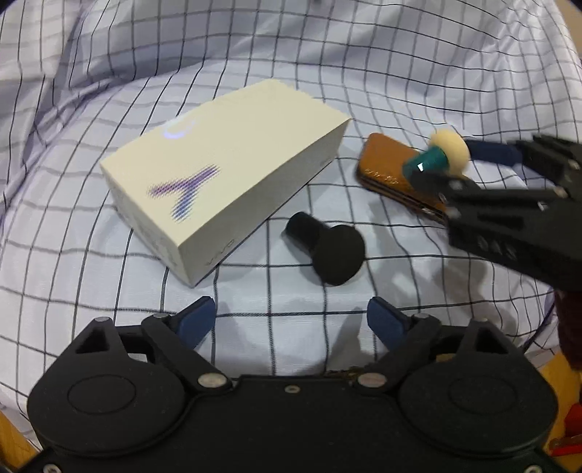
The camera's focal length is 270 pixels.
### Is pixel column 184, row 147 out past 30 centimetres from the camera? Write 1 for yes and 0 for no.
0

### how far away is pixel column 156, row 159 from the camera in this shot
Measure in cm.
14.7 centimetres

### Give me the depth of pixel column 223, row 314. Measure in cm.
15.8 centimetres

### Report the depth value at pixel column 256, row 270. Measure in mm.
179 millimetres

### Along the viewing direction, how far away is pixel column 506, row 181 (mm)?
278 millimetres

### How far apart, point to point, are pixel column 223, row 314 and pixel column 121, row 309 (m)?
0.070 metres

